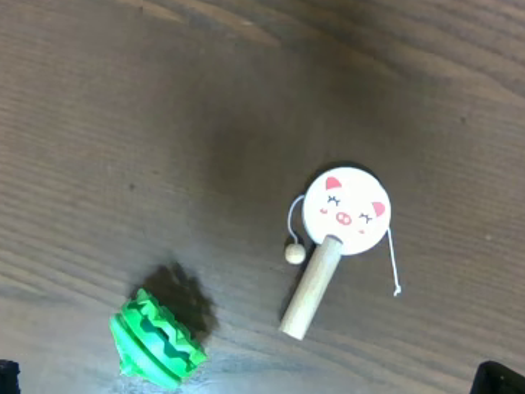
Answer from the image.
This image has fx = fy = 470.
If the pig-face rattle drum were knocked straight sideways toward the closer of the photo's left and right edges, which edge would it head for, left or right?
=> right
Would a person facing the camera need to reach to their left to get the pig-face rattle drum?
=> yes
